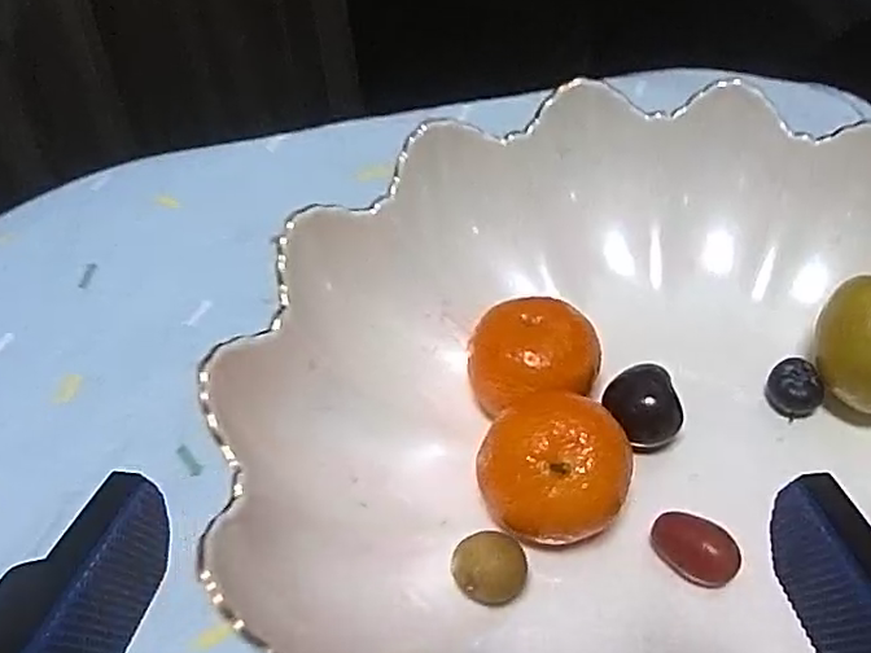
With the scalloped bowl at [705, 229] as the goal, is the required motion of the small orange mandarin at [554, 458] to the left or to the right in the image? -> right
Assess: is the small orange mandarin narrow enough for a finger spread of 7 centimeters? -> yes
Moving the scalloped bowl at [705, 229] toward the blueberry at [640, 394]: up or down, as seen in the picture? -> down
On the screen, to get to the small orange mandarin, which vertical direction does the scalloped bowl at [705, 229] need to take? -> down
